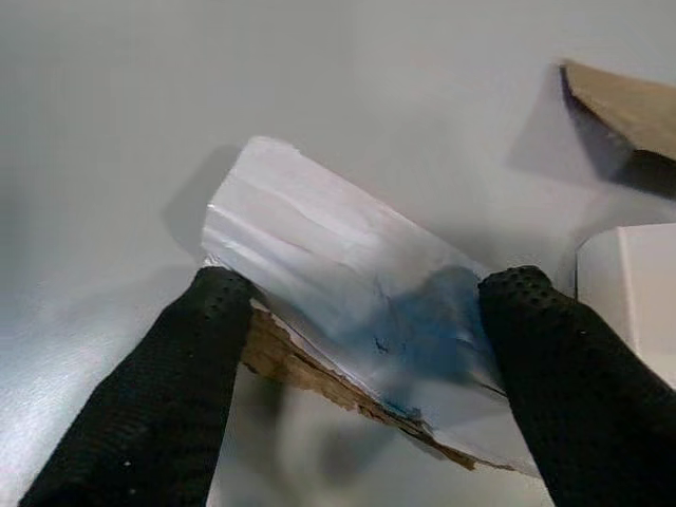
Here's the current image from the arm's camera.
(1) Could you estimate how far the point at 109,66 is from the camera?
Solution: Around 4.1 in.
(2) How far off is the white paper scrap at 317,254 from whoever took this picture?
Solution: Around 3.7 in.
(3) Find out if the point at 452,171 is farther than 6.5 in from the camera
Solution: No.
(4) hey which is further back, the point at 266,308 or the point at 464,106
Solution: The point at 464,106.
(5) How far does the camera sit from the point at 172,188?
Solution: Around 3.8 in.
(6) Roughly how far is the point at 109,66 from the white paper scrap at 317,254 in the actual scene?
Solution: Around 2.7 in.
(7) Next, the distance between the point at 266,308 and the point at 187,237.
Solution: Around 0.9 in.
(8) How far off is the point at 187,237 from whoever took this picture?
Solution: Around 3.7 in.
